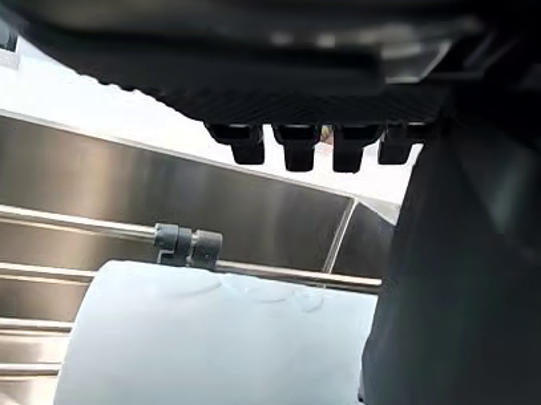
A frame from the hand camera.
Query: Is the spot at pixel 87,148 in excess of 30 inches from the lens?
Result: nope
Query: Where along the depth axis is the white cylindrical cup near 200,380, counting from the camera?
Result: Roughly 4.0 inches.
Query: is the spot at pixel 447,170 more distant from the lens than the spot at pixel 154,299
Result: nope
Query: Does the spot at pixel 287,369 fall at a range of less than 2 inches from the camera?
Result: nope
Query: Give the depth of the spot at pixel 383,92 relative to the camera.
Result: The spot at pixel 383,92 sits about 2.2 inches away.
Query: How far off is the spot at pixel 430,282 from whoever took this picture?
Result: That's 2.0 inches.
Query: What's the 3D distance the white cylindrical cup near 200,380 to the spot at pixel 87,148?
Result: It's about 11.8 inches.
